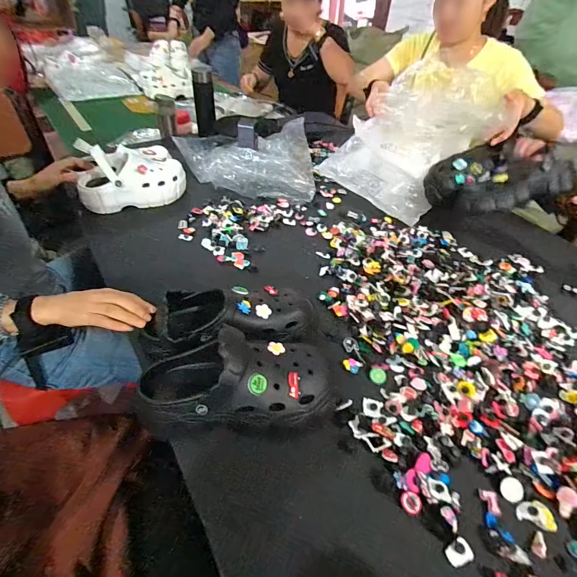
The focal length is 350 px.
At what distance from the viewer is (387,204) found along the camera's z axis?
877mm

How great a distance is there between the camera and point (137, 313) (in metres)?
0.519

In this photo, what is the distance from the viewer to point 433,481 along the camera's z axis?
0.441 meters

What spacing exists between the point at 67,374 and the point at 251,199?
60.6cm

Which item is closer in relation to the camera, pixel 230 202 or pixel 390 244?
pixel 390 244

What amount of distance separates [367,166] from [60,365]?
2.914 ft

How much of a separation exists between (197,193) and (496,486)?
86.5cm

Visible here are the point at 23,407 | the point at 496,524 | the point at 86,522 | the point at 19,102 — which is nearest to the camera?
the point at 496,524

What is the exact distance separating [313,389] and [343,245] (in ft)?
1.317

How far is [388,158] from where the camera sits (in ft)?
2.959

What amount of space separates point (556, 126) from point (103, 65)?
1.934 metres

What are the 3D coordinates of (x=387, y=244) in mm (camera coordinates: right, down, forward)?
(214, -94, 742)

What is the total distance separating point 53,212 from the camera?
0.909m

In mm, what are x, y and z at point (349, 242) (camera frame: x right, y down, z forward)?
(140, -104, 786)

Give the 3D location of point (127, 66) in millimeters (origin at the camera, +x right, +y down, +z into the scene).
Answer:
(-866, -1192, 1851)

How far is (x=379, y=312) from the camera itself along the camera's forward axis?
25.30 inches

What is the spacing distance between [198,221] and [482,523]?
75.8 centimetres

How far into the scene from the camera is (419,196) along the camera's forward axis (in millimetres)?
878

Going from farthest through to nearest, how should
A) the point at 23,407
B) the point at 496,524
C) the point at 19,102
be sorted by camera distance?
1. the point at 19,102
2. the point at 23,407
3. the point at 496,524

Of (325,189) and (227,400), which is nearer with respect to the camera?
(227,400)

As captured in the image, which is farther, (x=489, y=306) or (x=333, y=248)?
(x=333, y=248)

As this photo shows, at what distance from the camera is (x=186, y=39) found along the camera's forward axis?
215.0 cm

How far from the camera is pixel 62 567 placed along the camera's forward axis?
1.936 ft
